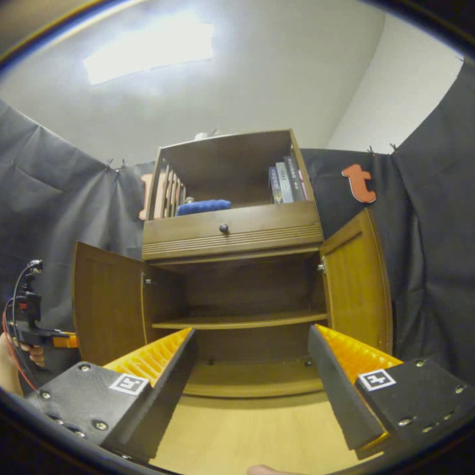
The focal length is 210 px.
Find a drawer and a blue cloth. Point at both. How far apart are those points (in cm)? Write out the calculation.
Drawer: pixel (230, 231), depth ≈ 61.5 cm
Blue cloth: pixel (203, 207), depth ≈ 67.0 cm
Gap in the image plane ≈ 13.3 cm
Depth gap = 67.0 − 61.5 = 5.5 cm
Distance = √(gap in the image plane² + depth gap²) = √(13.3² + 5.5²) = 14.4 cm
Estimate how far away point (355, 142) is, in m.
1.806
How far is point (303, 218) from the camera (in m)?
0.612
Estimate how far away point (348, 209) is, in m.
1.042
